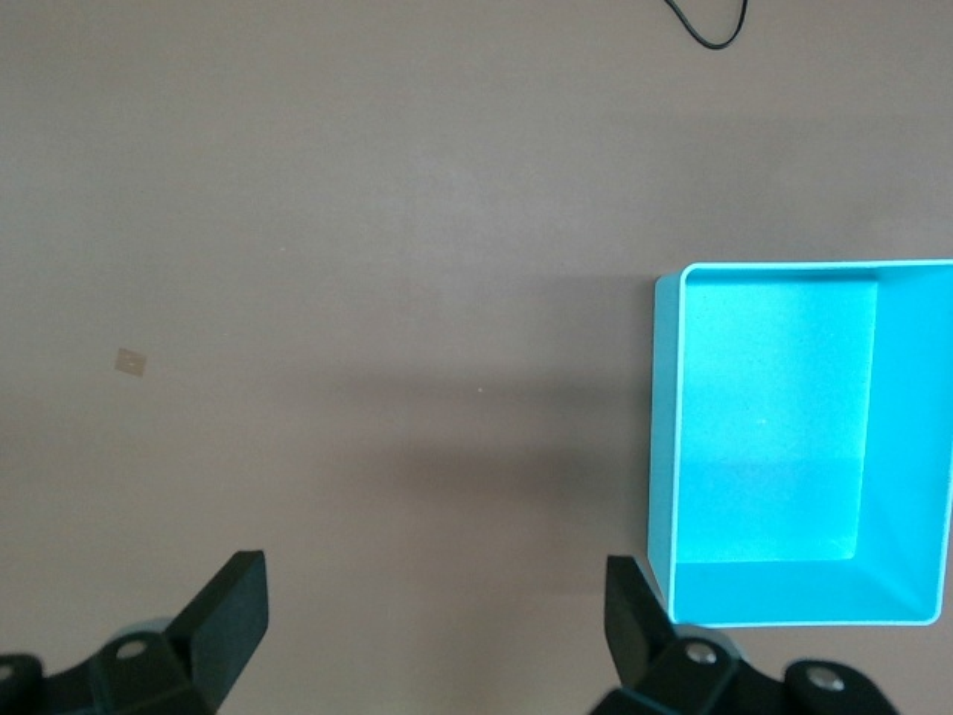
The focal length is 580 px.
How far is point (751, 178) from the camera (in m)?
0.554
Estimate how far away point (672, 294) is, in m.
0.495
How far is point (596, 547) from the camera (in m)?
0.604
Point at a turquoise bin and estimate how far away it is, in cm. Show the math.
Position in the image: (801, 376)
Endpoints: (800, 264), (800, 623)
Span in the image = 623 - 264 = 359 px
Actual span: about 33.2 cm
Distance = focal length * actual span / span in the image = 580 * 33.2 / 359 = 53.6 cm
